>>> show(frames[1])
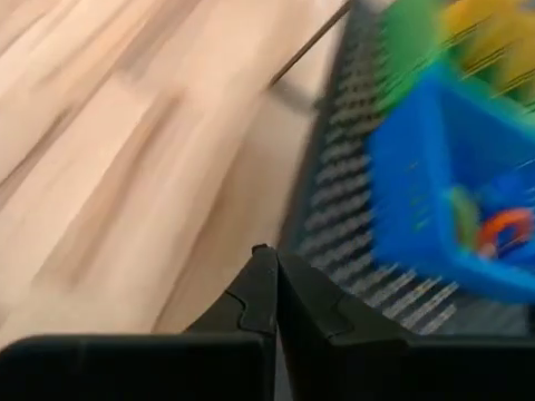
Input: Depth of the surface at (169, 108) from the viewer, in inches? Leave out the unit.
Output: 13.0
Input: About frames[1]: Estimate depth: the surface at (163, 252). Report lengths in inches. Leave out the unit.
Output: 11.4
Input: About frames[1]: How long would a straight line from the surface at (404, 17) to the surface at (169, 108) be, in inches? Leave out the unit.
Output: 8.1
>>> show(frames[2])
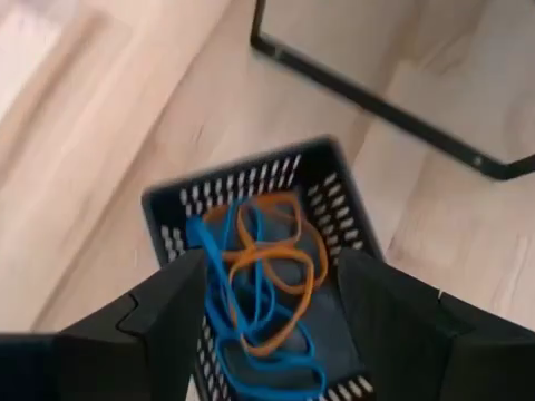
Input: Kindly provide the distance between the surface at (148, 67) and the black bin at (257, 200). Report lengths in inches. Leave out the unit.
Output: 5.0
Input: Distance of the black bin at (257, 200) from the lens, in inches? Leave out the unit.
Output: 9.3
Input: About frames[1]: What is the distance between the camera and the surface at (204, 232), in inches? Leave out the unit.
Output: 12.3
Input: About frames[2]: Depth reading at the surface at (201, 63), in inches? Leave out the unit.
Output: 10.4
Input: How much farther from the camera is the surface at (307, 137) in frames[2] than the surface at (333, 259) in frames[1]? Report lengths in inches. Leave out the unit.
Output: 2.5
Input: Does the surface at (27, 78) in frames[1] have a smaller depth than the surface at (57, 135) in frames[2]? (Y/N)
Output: N
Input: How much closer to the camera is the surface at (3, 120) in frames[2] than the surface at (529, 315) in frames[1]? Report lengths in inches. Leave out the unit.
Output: 1.7
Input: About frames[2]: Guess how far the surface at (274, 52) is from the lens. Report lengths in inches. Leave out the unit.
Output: 10.9
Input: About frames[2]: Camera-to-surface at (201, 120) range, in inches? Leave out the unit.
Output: 10.0
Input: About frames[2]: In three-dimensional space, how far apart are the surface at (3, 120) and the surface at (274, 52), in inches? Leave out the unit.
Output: 7.8
